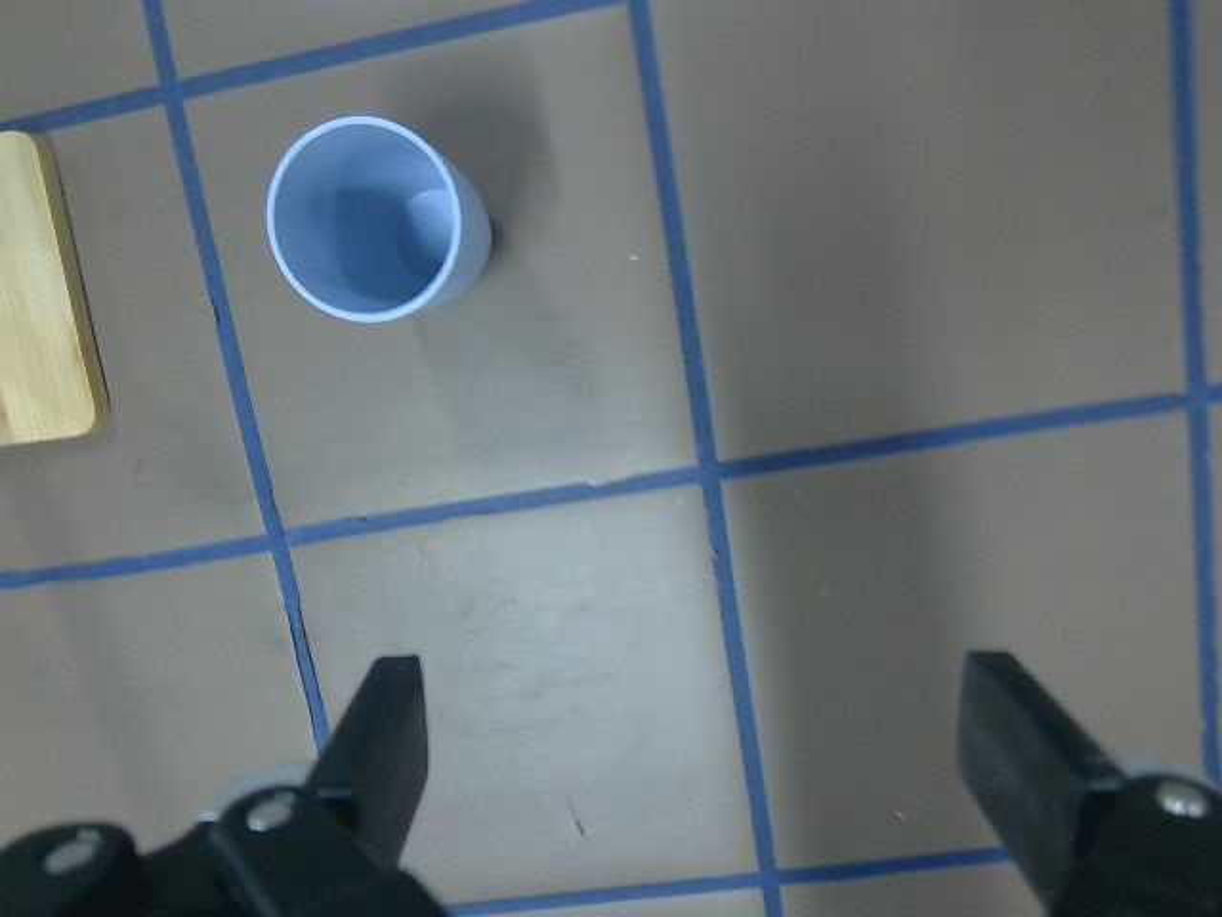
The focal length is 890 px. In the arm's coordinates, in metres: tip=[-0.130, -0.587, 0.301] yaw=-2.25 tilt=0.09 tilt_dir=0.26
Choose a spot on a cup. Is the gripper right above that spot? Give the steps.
Cup: pixel (379, 234)
Spot straight below the gripper: (703, 438)
Offset right in the image: about -0.159 m
Offset up in the image: about 0.104 m
Image right, in the arm's axes = (cos(yaw), sin(yaw)) = (cos(-2.25), sin(-2.25)) = (-0.628, -0.778)
Image up, in the arm's axes = (-sin(yaw), cos(yaw)) = (0.778, -0.628)
Move = offset right * image right + offset up * image up = -0.159 * (-0.628, -0.778) + 0.104 * (0.778, -0.628) = (0.181, 0.058) m
New position = tip + move = (-0.130, -0.587) + (0.181, 0.058) = (0.051, -0.529) m
Distance to move = sqrt(0.181^2 + 0.058^2) = 0.190 m
Lined up (within 0.02 m)? 0.190 >= 0.02, so no
